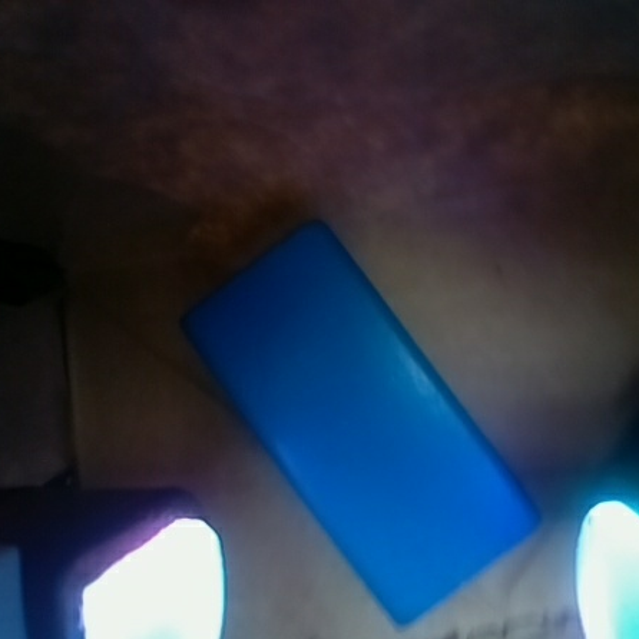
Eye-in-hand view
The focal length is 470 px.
1. How wide should I open the fingers to get around the blue block? Report lengths in cm. Digits only.
3.5
2. how long is the thing, the blue block
Report lengths in cm. Digits only.
7.4
